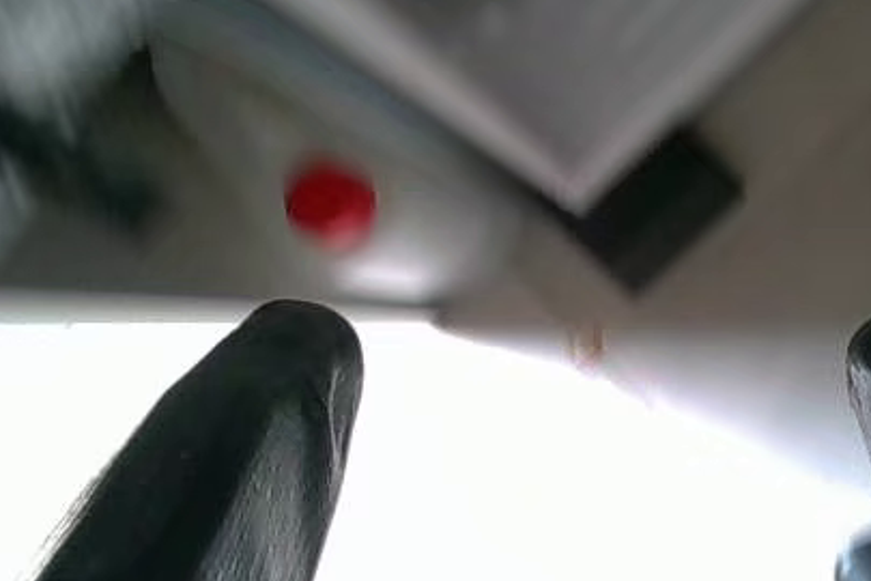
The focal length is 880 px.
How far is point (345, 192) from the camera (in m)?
0.433
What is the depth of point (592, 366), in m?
0.667
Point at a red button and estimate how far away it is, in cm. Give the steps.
Location: (330, 196)
Edges: (289, 179), (370, 228)
Span in the image = √((370 − 289)² + (228 − 179)²) = 95 px
Real span ≈ 4.7 cm
Depth = focal length × real span ÷ span in the image = 880 × 4.7 ÷ 95 = 43.5 cm
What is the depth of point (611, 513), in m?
0.660
